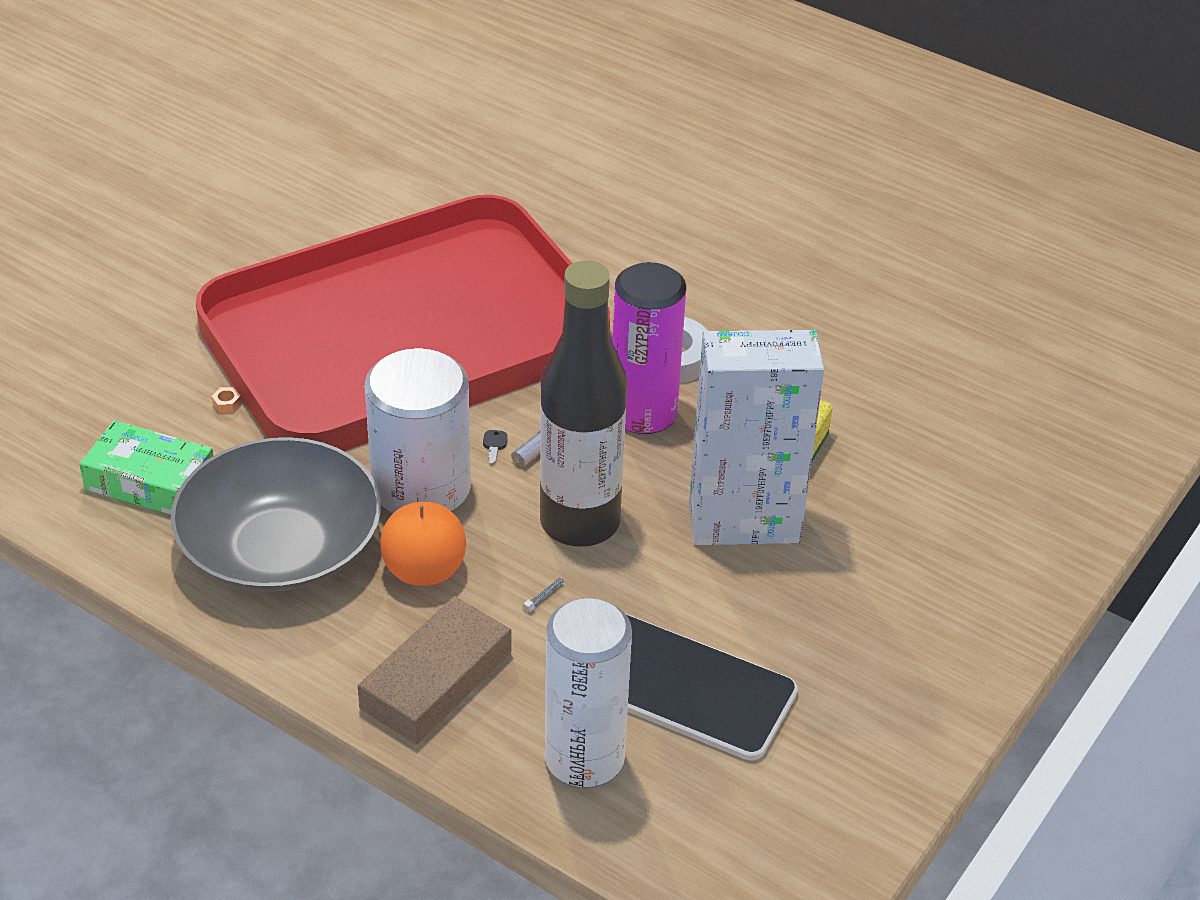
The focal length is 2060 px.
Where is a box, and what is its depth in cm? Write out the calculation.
Location: (434, 669)
Opposite edges: (380, 721), (489, 617)
Span in pixels = sqrt((489 - 380)**2 + (721 - 617)**2) = 151 px
Physical span ~ 10.5 cm
Distance = focal length * physical span / span in pixels = 2060 * 10.5 / 151 = 143.2 cm
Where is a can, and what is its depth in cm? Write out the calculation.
Location: (419, 429)
Opposite edges: (415, 349), (419, 501)
Span in pixels = sqrt((419 - 415)**2 + (501 - 349)**2) = 152 px
Physical span ~ 11.1 cm
Distance = focal length * physical span / span in pixels = 2060 * 11.1 / 152 = 150.4 cm
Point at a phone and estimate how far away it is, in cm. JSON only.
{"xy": [705, 691], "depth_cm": 140.0}
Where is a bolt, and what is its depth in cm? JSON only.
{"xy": [542, 595], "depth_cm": 146.3}
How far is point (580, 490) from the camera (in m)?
1.466
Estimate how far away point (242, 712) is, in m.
2.152
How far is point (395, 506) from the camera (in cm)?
151.2
